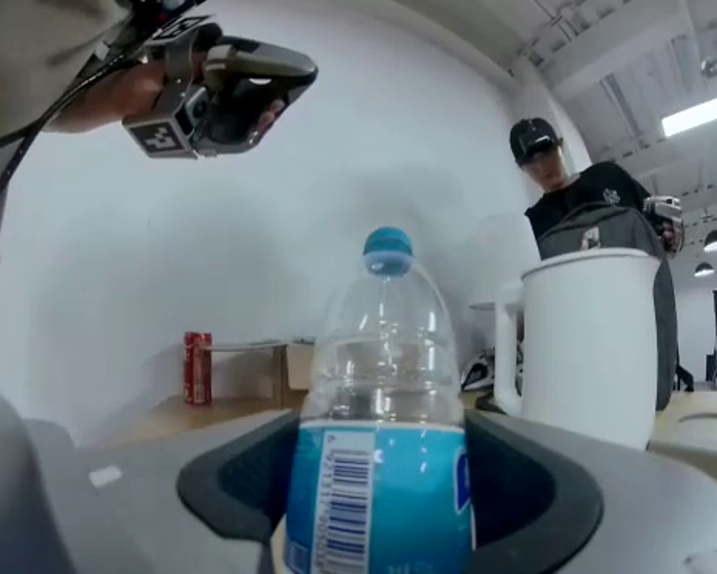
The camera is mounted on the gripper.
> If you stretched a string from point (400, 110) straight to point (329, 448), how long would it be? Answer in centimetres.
about 106.4 centimetres
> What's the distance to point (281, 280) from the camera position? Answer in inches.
about 22.0 inches
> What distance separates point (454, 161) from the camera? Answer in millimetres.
about 853 millimetres
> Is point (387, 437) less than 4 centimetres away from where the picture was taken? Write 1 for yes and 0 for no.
0
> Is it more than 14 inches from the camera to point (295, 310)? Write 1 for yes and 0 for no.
1
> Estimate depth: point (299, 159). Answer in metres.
about 0.626 metres
